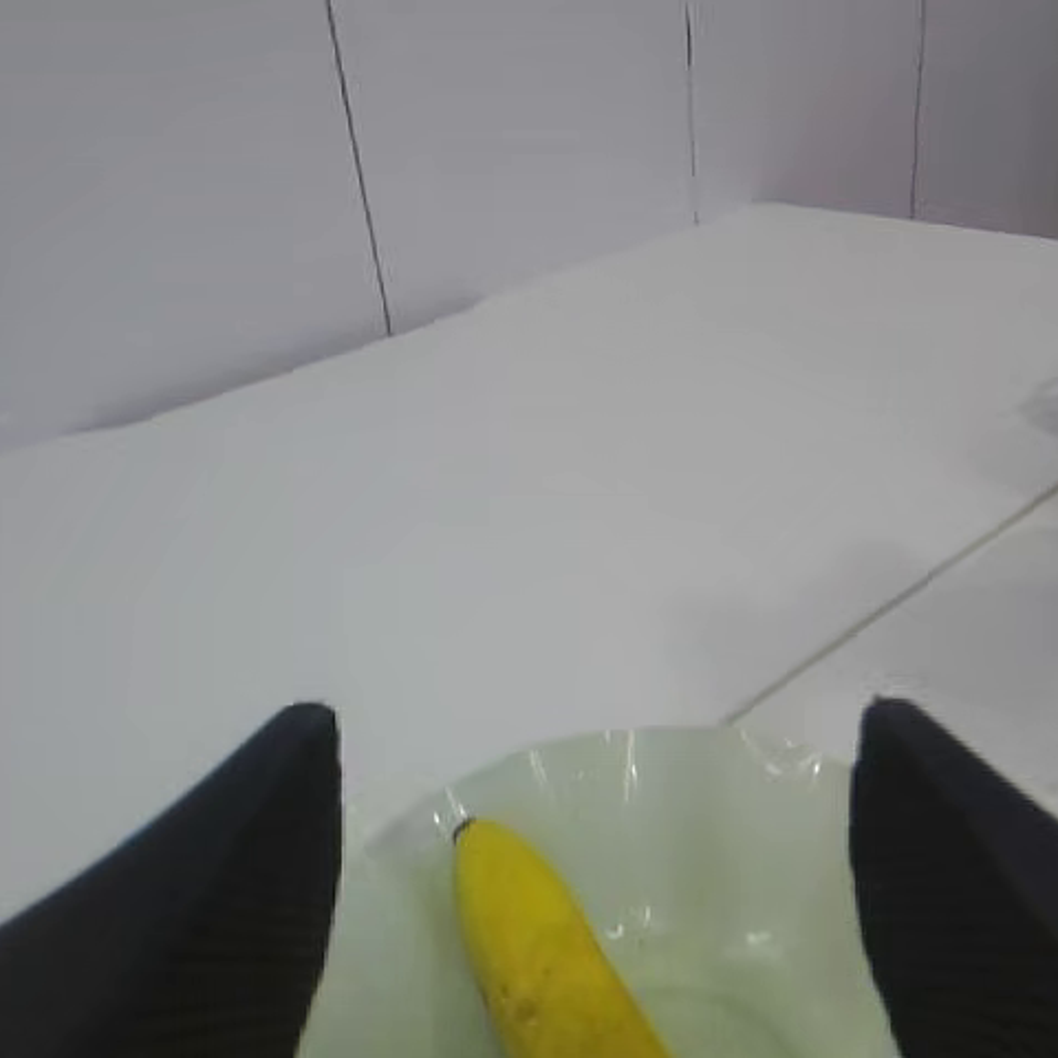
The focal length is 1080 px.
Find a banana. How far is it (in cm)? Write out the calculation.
Pixel: (543, 959)
Opposite edges: (480, 991), (590, 926)
Apparent size = √((590 − 480)² + (991 − 926)²) = 128 px
Real size ≈ 3.6 cm
Depth = focal length × real size ÷ apparent size = 1080 × 3.6 ÷ 128 = 30.4 cm
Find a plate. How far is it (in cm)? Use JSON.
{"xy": [752, 818], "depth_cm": 36.5}
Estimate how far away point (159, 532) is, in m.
0.673
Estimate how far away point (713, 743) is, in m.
0.375
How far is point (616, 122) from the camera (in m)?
1.092
